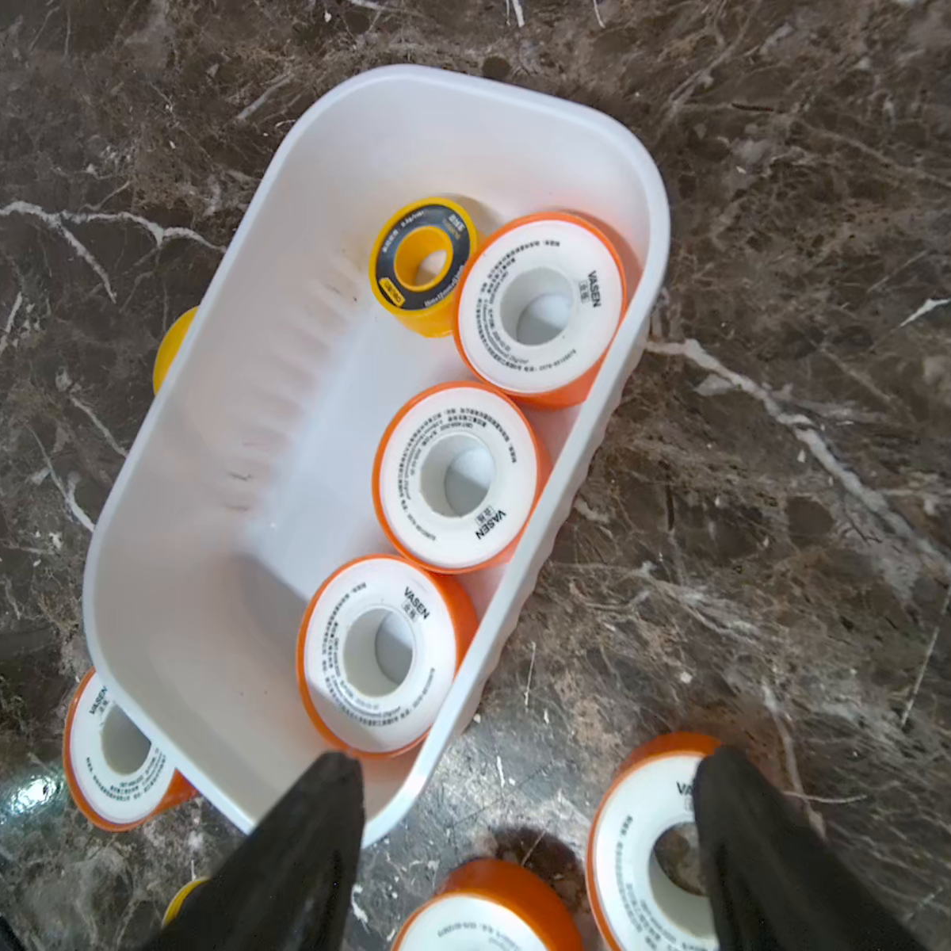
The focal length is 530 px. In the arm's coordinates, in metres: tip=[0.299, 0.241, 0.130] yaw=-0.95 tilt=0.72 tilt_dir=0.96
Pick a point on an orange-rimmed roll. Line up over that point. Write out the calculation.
Orange-rimmed roll: pixel (495, 906)
Going straight down, the gripper lands at: (614, 677)
Gap right in the picture ≈ -0.039 m
Gap up in the picture ≈ -0.069 m
Picture right, in the arm's axes = (cos(yaw), sin(yaw)) = (cos(-0.95), sin(-0.95)) = (0.582, -0.813)
Picture up, in the arm's axes = (-sin(yaw), cos(yaw)) = (0.813, 0.582)
Move = gap right × picture right + gap up × picture up = -0.039 × (0.582, -0.813) + (-0.069) × (0.813, 0.582) = (-0.079, -0.008) m
New position = tip + move = (0.299, 0.241) + (-0.079, -0.008) = (0.220, 0.233) m
Length of the move = √((-0.079)² + (-0.008)²) = 0.079 m
Lined up already (within 0.02 m)? 0.079 ≥ 0.02, so no
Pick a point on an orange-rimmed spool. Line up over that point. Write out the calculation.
Orange-rimmed spool: pixel (126, 784)
Going straight down, the gripper lands at: (614, 677)
Gap right in the picture ≈ -0.217 m
Gap up in the picture ≈ -0.051 m
Picture right, in the arm's axes = (cos(yaw), sin(yaw)) = (cos(-0.95), sin(-0.95)) = (0.582, -0.813)
Picture up, in the arm's axes = (-sin(yaw), cos(yaw)) = (0.813, 0.582)
Move = gap right × picture right + gap up × picture up = -0.217 × (0.582, -0.813) + (-0.051) × (0.813, 0.582) = (-0.168, 0.147) m
New position = tip + move = (0.299, 0.241) + (-0.168, 0.147) = (0.131, 0.388) m
Length of the move = √((-0.168)² + 0.147²) = 0.223 m
Lined up already (within 0.02 m)? 0.223 ≥ 0.02, so no
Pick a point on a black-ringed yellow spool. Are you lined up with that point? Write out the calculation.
Black-ringed yellow spool: pixel (427, 242)
Going straight down, the gripper lands at: (614, 677)
Gap right in the picture ≈ -0.076 m
Gap up in the picture ≈ 0.172 m
Picture right, in the arm's axes = (cos(yaw), sin(yaw)) = (cos(-0.95), sin(-0.95)) = (0.582, -0.813)
Picture up, in the arm's axes = (-sin(yaw), cos(yaw)) = (0.813, 0.582)
Move = gap right × picture right + gap up × picture up = -0.076 × (0.582, -0.813) + 0.172 × (0.813, 0.582) = (0.096, 0.162) m
New position = tip + move = (0.299, 0.241) + (0.096, 0.162) = (0.395, 0.403) m
Length of the move = √(0.096² + 0.162²) = 0.188 m
Lined up (within 0.02 m)? 0.188 ≥ 0.02, so no
